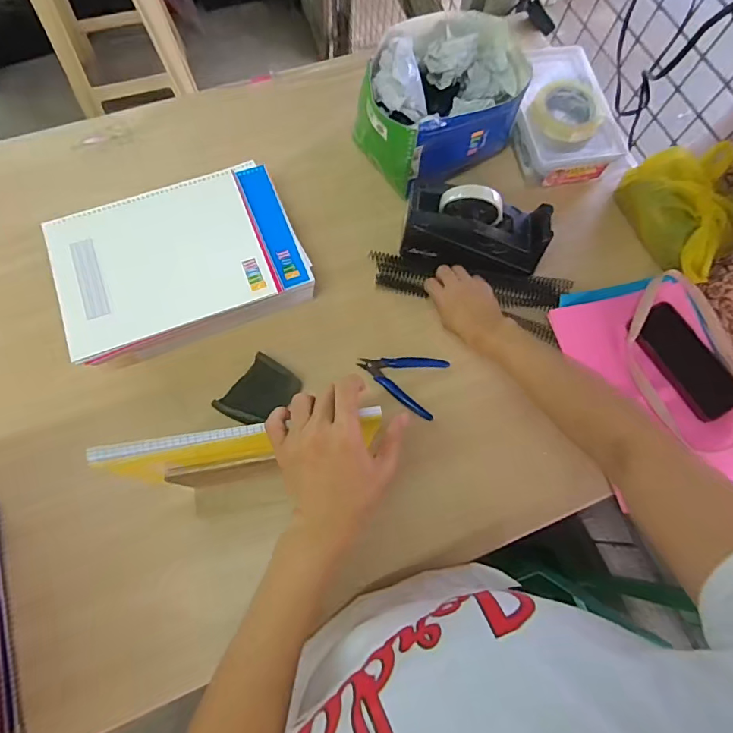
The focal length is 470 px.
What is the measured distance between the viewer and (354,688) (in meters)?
0.264

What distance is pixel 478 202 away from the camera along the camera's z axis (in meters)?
0.634

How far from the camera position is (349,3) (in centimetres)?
192.9

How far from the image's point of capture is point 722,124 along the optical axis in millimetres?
691

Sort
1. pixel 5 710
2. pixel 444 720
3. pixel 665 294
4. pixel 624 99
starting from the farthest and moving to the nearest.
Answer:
pixel 624 99 > pixel 665 294 > pixel 5 710 > pixel 444 720

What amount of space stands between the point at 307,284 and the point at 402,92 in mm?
321

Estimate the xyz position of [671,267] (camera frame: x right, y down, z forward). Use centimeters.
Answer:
(46.3, -15.4, 71.1)

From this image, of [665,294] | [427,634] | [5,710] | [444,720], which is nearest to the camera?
[444,720]

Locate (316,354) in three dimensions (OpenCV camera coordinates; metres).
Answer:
(-0.073, -0.020, 0.663)

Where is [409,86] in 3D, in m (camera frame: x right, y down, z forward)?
(0.063, -0.420, 0.675)

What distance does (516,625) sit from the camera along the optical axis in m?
0.254

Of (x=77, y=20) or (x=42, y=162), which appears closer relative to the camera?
(x=42, y=162)

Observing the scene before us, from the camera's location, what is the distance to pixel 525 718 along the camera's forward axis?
215mm

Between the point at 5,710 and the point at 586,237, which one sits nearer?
the point at 5,710

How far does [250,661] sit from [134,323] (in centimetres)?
39.8

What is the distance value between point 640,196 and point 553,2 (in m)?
0.480

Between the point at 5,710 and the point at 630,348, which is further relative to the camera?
the point at 630,348

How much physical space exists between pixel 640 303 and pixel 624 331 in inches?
1.90

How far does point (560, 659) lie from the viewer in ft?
0.753

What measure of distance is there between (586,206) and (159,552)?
0.870 meters

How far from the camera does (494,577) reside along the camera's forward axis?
0.513 meters

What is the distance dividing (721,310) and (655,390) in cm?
15.6

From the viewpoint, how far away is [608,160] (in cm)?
74.0
